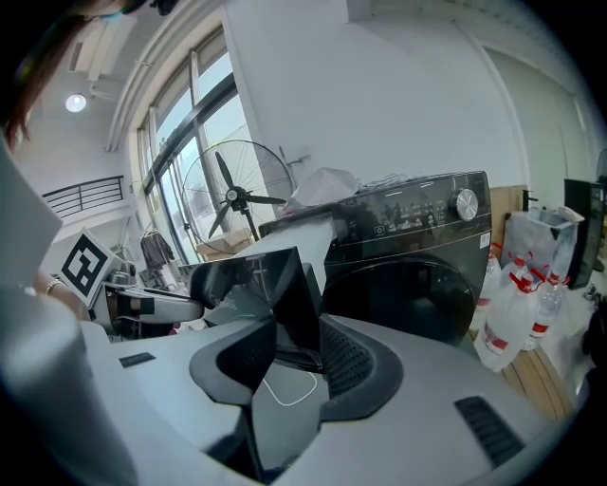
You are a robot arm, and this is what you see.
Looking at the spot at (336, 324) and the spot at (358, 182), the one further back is the spot at (358, 182).
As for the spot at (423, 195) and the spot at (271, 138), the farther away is the spot at (271, 138).
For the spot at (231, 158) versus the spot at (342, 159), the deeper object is the spot at (231, 158).
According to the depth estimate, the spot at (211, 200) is 1667 mm from the camera.
